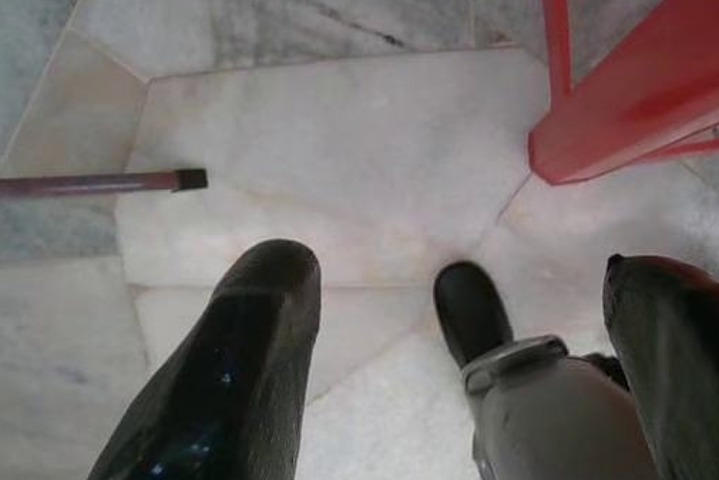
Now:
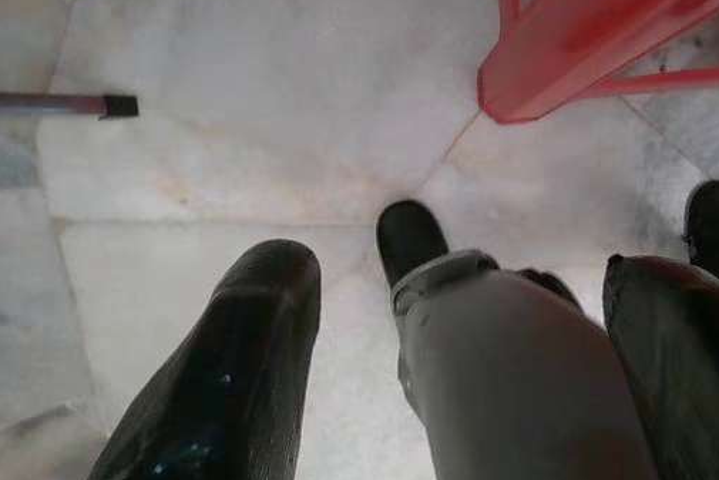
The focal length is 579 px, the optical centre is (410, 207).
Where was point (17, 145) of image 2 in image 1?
[99, 217]
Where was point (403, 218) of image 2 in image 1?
[460, 279]
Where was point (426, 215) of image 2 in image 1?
[482, 276]
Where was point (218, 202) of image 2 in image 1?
hidden
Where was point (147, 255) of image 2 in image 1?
hidden
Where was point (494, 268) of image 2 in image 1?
[563, 350]
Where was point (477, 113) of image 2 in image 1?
[529, 175]
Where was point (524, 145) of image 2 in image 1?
[576, 205]
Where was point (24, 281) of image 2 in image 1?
[103, 344]
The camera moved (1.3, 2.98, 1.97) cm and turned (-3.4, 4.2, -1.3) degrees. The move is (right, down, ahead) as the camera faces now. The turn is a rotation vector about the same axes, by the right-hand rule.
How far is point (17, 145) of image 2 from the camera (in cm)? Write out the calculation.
In image 1: (99, 217)
Lens distortion: small
Corrected for the turn = (99, 217) rotated by (3.4, -4.2, 1.3) degrees = (42, 174)
Disparity in y = 174 − 145 = 29 px
Pixels from centre = 174 − 207 = -33 px
Depth = (focal length × move down − pixels from centre × move ahead) / disparity = (579 × 2.98 − (-33) × 1.97) / 29 = (1725.42 − (-65.01)) / 29 = 1790.43 / 29 = 61.7 cm
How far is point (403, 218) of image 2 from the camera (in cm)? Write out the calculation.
In image 1: (460, 279)
Lens distortion: small
Corrected for the turn = (460, 279) rotated by (3.4, -4.2, 1.3) degrees = (416, 245)
Disparity in y = 245 − 218 = 27 px
Pixels from centre = 245 − 207 = 38 px
Depth = (focal length × move down − pixels from centre × move ahead) / disparity = (579 × 2.98 − 38 × 1.97) / 27 = (1725.42 − 74.86) / 27 = 1650.56 / 27 = 61.1 cm
